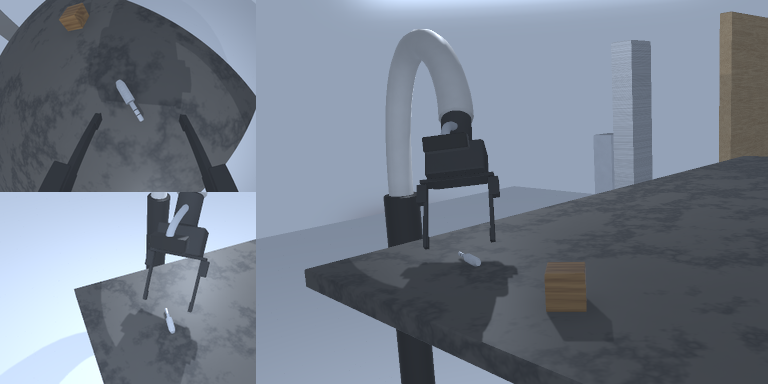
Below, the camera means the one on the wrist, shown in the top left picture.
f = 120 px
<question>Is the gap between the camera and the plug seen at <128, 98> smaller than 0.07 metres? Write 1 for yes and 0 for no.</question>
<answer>0</answer>
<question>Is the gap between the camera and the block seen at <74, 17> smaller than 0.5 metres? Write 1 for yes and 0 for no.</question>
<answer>1</answer>
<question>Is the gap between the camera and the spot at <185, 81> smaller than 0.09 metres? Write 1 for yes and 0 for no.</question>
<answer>0</answer>
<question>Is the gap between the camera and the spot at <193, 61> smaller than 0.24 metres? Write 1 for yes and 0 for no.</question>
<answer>1</answer>
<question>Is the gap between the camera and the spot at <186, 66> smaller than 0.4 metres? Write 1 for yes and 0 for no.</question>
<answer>1</answer>
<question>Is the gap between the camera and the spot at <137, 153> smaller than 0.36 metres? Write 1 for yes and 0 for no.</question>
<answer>1</answer>
